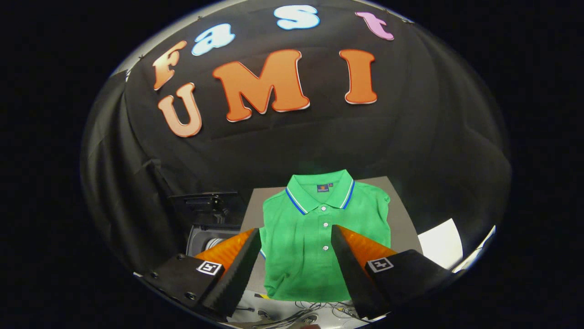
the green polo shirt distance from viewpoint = 0.271 m.
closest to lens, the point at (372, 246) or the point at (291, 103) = The point at (372, 246).
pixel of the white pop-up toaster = Not in view.
